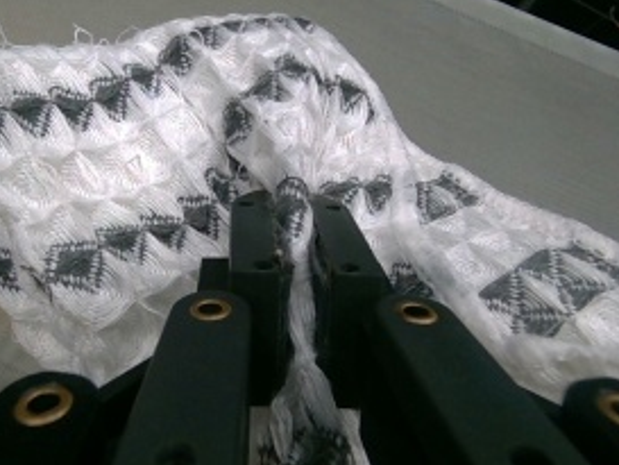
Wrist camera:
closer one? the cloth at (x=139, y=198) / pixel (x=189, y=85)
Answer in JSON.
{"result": "cloth at (x=139, y=198)"}
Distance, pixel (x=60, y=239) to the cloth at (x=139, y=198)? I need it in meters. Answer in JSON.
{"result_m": 0.024}
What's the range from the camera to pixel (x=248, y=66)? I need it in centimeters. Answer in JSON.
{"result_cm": 15.1}
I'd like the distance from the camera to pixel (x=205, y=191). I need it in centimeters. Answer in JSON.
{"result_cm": 13.5}
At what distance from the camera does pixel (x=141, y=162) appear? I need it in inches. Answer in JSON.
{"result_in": 5.3}
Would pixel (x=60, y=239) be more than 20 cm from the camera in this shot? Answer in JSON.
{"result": false}
